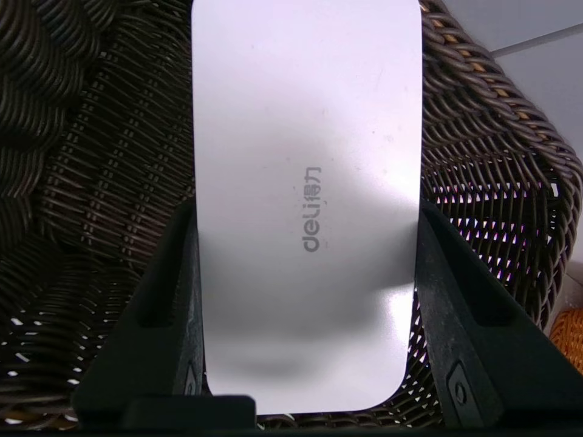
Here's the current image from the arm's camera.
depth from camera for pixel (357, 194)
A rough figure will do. Its depth is about 102 mm.
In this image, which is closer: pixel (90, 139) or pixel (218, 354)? Looks like pixel (218, 354).
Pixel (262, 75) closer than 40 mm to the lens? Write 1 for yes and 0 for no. 0
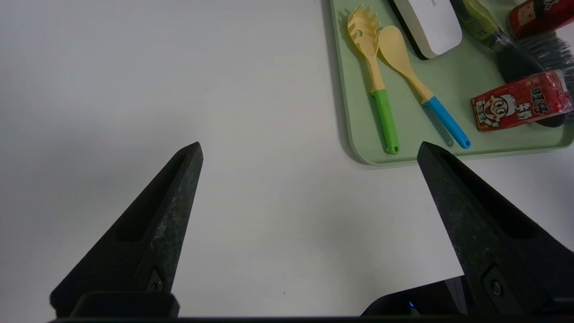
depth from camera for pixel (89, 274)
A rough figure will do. Its depth is about 66 mm.
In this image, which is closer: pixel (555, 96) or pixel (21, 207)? Looks like pixel (21, 207).
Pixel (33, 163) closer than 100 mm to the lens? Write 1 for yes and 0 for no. 0
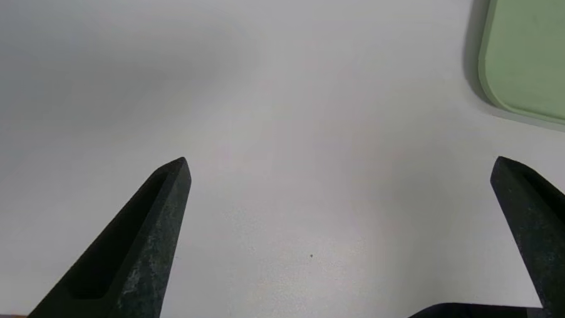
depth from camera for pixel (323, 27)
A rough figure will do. Its depth is about 259 mm.
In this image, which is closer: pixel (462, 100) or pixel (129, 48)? Looks like pixel (129, 48).
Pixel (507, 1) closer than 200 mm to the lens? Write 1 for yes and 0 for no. 0
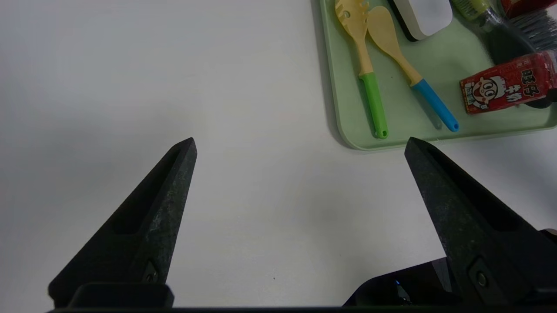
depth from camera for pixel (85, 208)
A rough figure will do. Its depth is about 244 mm.
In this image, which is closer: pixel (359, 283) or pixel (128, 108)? Looks like pixel (128, 108).
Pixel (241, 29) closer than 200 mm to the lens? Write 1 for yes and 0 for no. 0
